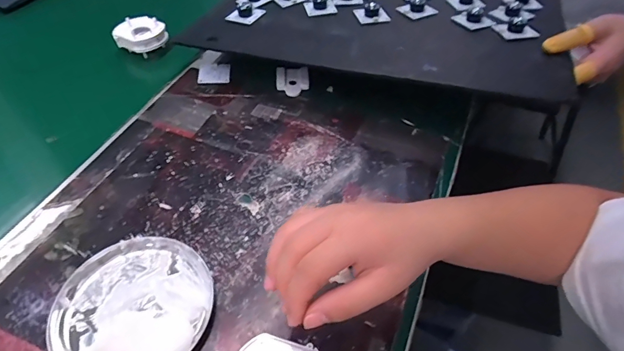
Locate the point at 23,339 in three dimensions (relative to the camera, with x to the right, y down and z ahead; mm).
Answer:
(-236, 135, 332)

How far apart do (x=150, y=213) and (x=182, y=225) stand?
38mm

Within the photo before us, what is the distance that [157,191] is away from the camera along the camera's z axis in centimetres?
43.1

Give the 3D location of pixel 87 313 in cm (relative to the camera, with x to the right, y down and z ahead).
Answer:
(-19.3, 11.9, 34.6)

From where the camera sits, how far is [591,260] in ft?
0.953

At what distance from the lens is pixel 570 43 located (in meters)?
0.465

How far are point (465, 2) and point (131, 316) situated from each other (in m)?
0.595

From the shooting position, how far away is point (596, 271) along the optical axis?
0.286 m

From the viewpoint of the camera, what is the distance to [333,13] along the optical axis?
0.575m

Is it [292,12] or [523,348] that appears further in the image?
[523,348]

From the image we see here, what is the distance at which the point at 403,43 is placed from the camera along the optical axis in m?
0.514

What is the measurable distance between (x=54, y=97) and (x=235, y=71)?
0.474 metres

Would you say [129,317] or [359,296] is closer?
[359,296]

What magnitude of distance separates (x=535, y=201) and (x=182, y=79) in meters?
0.461

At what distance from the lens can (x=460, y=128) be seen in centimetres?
49.2

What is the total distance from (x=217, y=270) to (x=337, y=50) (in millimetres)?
307

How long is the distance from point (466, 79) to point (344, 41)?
0.168 m

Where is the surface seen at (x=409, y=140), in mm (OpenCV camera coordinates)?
(121, -44, 490)

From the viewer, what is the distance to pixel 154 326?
1.081ft

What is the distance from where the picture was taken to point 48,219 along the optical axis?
407 millimetres

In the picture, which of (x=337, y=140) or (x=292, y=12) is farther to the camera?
(x=292, y=12)

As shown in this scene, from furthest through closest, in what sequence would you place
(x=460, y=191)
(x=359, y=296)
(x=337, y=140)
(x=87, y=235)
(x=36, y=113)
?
(x=460, y=191) > (x=36, y=113) > (x=337, y=140) > (x=87, y=235) > (x=359, y=296)

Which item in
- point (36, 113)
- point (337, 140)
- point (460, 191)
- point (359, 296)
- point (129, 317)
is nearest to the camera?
point (359, 296)
